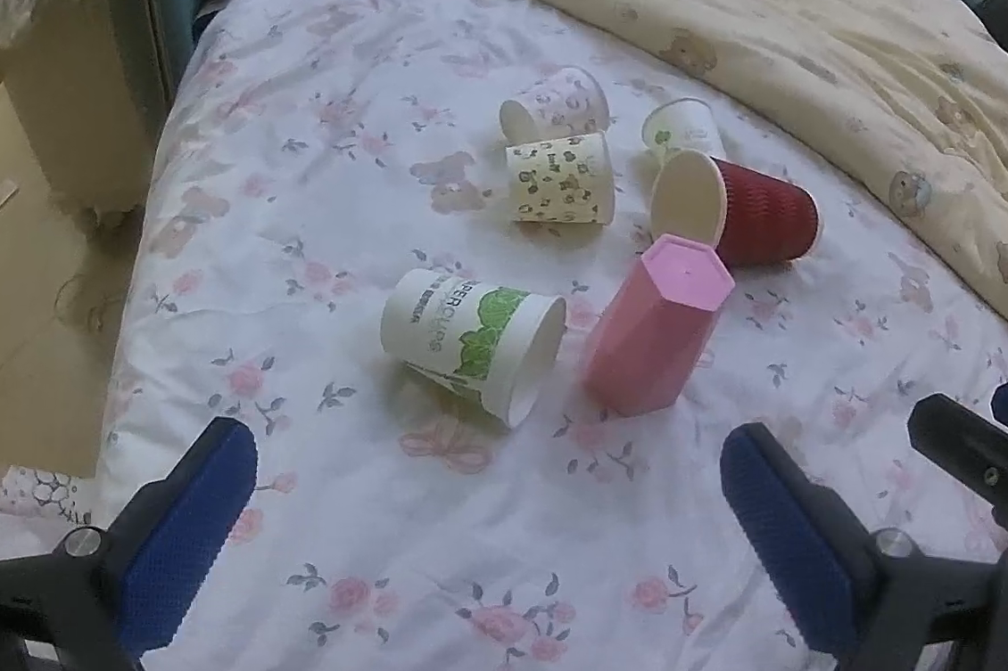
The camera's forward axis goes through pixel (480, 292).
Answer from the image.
How is the pink hexagonal cup positioned relative to the camera? Give its x, y, z in millimeters, where the axes are x right, y down, z forward.
Answer: (83, 30, 262)
